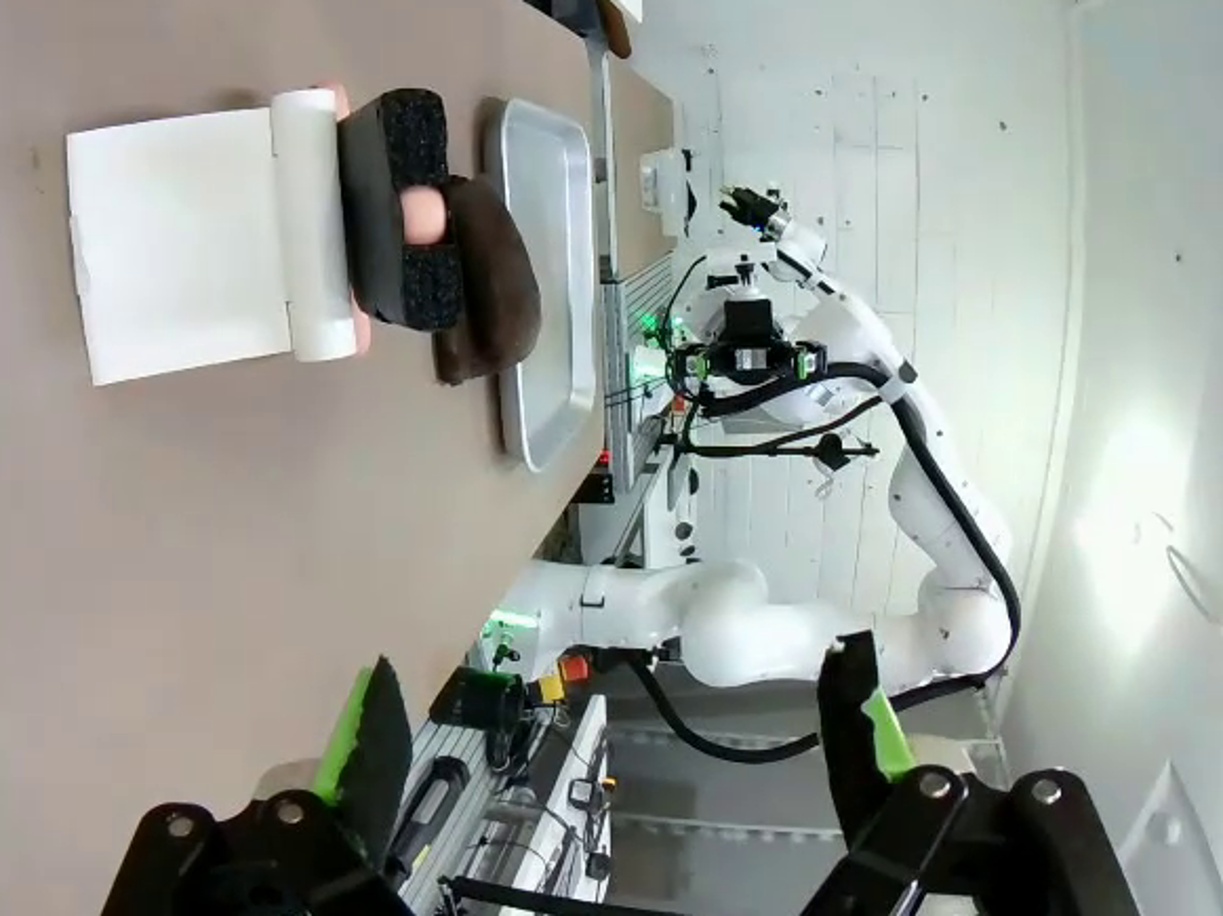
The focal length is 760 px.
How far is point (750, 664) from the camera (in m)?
0.876
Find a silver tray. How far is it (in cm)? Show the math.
Position in the image: (537, 154)
Endpoints: (534, 107), (557, 455)
Apparent span = √((557 − 534)² + (455 − 107)²) = 349 px
True span ≈ 36.5 cm
Distance from the camera = focal length × true span ÷ apparent span = 760 × 36.5 ÷ 349 = 79.5 cm
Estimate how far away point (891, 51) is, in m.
3.084
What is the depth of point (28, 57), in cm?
21.8
